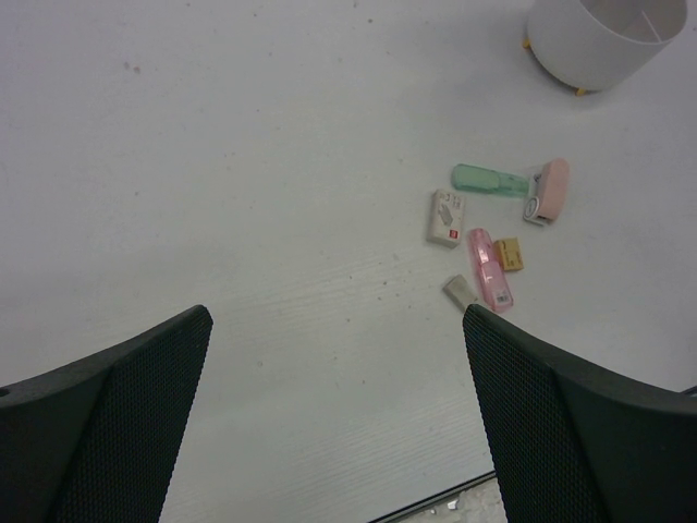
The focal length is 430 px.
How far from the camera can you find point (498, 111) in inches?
19.14

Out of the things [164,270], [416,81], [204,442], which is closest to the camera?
[204,442]

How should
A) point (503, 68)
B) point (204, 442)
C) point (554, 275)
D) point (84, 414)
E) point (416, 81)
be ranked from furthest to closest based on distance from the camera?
point (503, 68)
point (416, 81)
point (554, 275)
point (204, 442)
point (84, 414)

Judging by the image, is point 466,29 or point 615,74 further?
point 466,29

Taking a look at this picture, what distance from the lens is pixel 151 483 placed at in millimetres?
107

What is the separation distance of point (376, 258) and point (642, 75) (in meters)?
0.454

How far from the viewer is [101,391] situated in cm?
8.6

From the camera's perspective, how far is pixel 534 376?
0.095 metres

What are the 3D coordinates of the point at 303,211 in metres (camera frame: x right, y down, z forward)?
(-0.050, -0.050, 0.406)

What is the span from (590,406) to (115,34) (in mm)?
514

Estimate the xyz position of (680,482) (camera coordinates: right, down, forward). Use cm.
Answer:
(4.4, 3.0, 5.7)

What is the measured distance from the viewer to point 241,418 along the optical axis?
0.346m

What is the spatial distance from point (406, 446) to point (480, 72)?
0.418 meters

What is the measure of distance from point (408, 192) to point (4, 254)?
360mm

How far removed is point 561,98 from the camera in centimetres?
51.1

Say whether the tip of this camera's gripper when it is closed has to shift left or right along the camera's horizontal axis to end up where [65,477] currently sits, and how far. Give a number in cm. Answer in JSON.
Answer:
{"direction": "left", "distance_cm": 4.4}

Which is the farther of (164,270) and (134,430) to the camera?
(164,270)

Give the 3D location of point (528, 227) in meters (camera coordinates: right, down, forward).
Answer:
(0.185, -0.040, 0.451)

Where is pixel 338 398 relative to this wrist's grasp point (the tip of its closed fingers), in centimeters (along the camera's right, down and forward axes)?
(-0.7, 9.0, 21.7)

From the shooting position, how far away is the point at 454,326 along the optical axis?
40.4cm

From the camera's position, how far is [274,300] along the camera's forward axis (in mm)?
378

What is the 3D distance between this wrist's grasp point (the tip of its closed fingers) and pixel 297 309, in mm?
236

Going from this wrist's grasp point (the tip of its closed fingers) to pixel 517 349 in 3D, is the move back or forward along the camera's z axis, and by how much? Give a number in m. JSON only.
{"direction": "back", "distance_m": 0.044}

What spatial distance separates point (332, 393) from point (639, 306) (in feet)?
1.124

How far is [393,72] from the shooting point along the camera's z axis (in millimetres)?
473

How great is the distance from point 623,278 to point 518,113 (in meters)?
0.218
